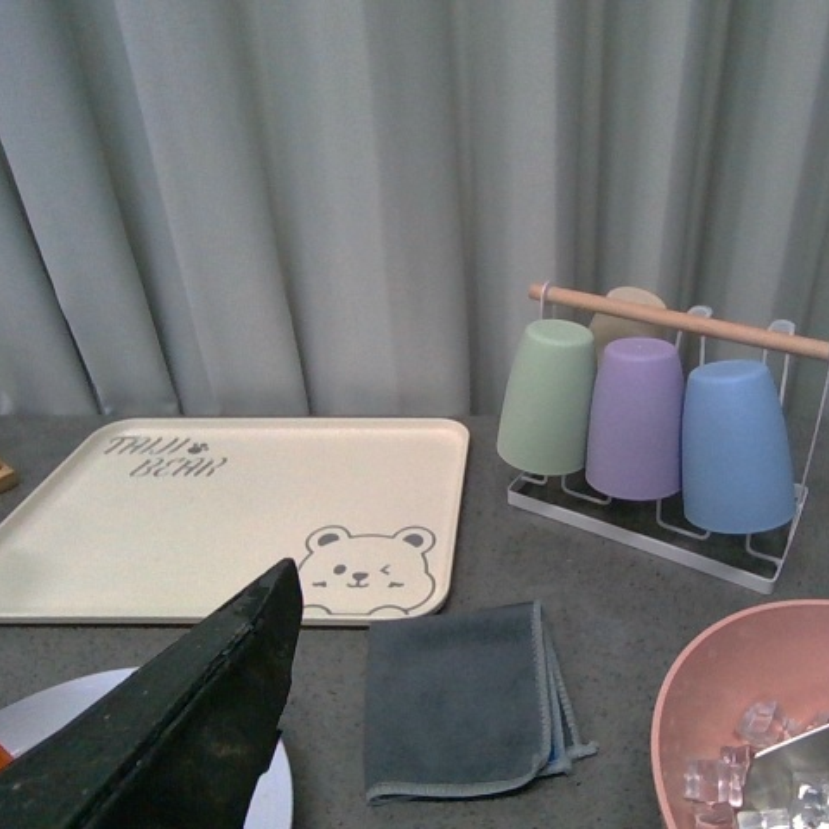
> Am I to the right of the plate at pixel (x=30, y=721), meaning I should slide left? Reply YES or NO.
YES
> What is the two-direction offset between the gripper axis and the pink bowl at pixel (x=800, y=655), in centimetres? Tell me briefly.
It's 15.1 centimetres to the right and 23.1 centimetres down.
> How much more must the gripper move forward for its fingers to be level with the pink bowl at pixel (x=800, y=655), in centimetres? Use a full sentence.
The approach depth from the fingertips to the pink bowl at pixel (x=800, y=655) is about 18.8 centimetres.
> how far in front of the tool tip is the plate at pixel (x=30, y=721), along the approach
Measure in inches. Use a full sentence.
In the pointing direction, the distance still to close between the jaws and the plate at pixel (x=30, y=721) is 7.2 inches.
